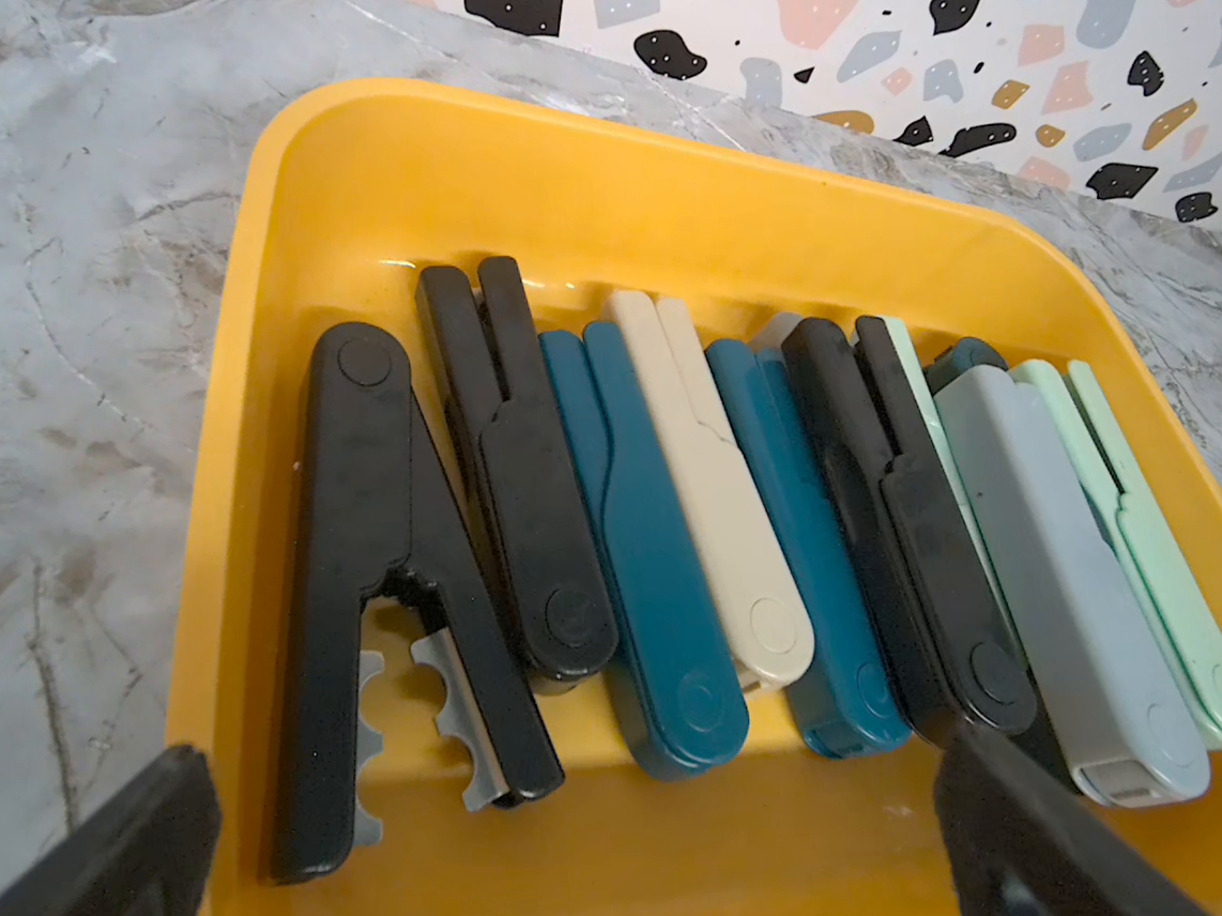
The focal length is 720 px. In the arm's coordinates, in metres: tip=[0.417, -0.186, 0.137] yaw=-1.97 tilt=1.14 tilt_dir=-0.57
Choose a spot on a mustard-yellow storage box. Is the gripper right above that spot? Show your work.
Mustard-yellow storage box: at (548, 147)
Spot straight below the gripper: (406, 856)
Offset right in the picture ≈ 0.011 m
Offset up in the picture ≈ 0.187 m
Picture right, in the arm's axes = (cos(yaw), sin(yaw)) = (cos(-1.97), sin(-1.97)) = (-0.389, -0.921)
Picture up, in the arm's axes = (-sin(yaw), cos(yaw)) = (0.921, -0.389)
Move = offset right × picture right + offset up × picture up = 0.011 × (-0.389, -0.921) + 0.187 × (0.921, -0.389) = (0.168, -0.083) m
Goal = tip + move = (0.417, -0.186) + (0.168, -0.083) = (0.585, -0.269) m
Distance to move = √(0.168² + (-0.083)²) = 0.187 m
Lined up (within 0.02 m)? 0.187 ≥ 0.02, so no
